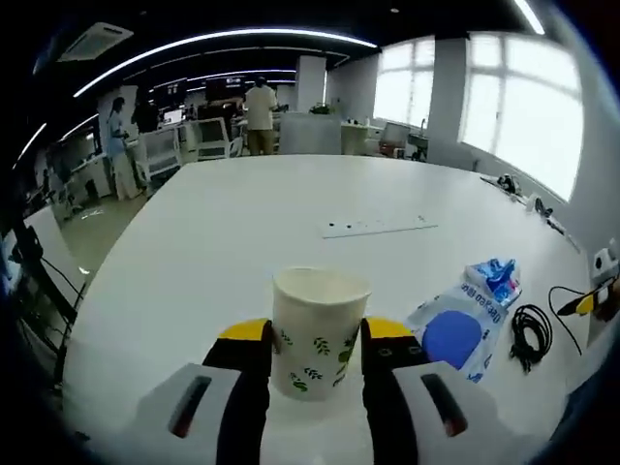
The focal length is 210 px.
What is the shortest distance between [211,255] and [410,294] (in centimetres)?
30.5

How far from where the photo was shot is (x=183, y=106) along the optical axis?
89.21 inches

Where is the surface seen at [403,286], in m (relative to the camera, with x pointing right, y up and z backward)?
(0.124, -0.081, -0.268)

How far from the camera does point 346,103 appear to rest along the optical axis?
4.954m

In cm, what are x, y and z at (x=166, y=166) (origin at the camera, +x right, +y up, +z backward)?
(-174.9, 74.2, -181.0)

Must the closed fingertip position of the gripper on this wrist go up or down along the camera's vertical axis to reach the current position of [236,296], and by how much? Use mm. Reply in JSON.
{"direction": "down", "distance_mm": 34}

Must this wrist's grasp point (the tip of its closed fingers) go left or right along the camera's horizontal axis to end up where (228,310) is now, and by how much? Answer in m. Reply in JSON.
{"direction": "left", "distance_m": 0.105}

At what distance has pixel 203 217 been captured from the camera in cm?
38.4

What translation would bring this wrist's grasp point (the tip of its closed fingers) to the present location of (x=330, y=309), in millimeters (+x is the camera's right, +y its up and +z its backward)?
(9, 15, 38)

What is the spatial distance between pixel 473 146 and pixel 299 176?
8.357ft

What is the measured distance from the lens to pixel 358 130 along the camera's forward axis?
3004mm

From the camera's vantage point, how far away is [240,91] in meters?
2.491

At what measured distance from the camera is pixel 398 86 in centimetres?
298.2

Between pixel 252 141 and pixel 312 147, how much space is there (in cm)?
134.9

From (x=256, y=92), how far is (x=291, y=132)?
129.7 centimetres

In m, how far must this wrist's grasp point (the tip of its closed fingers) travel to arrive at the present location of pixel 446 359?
0.174

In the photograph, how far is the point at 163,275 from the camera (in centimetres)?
24.1

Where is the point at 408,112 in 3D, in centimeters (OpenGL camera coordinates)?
(163.2, 209.8, -296.0)

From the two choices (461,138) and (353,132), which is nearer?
(461,138)

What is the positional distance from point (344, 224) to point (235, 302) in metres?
0.248

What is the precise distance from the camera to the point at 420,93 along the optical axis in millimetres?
2534

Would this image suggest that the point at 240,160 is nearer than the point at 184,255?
No

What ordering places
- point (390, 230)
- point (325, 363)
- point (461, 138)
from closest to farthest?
point (325, 363) < point (390, 230) < point (461, 138)

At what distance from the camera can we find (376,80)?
3.563 m

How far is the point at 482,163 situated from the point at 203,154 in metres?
3.394

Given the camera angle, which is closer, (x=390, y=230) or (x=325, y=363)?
(x=325, y=363)

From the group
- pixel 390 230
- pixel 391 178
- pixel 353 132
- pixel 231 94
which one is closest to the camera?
pixel 390 230
